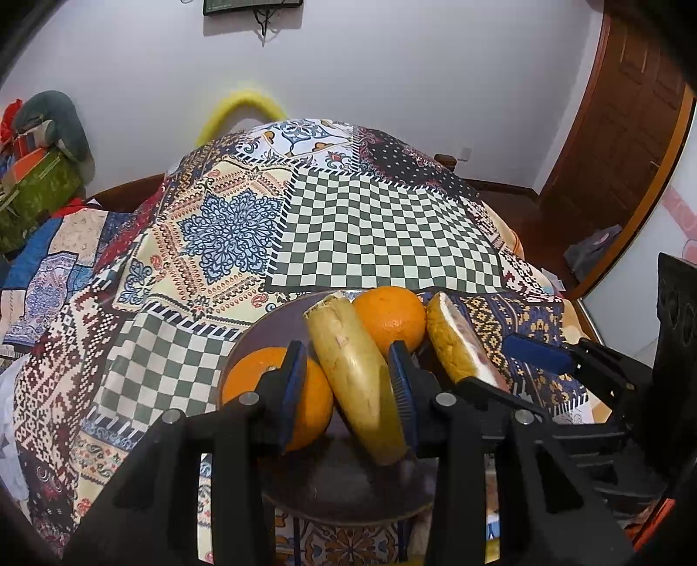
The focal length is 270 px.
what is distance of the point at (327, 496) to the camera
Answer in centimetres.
12.1 centimetres

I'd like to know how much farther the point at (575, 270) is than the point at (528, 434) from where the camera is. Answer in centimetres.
112.4 centimetres

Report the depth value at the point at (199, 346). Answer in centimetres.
19.4 centimetres

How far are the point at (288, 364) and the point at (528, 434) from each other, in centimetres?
8.9 centimetres

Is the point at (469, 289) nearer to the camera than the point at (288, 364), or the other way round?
the point at (288, 364)

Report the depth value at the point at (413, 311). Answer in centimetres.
18.7 centimetres

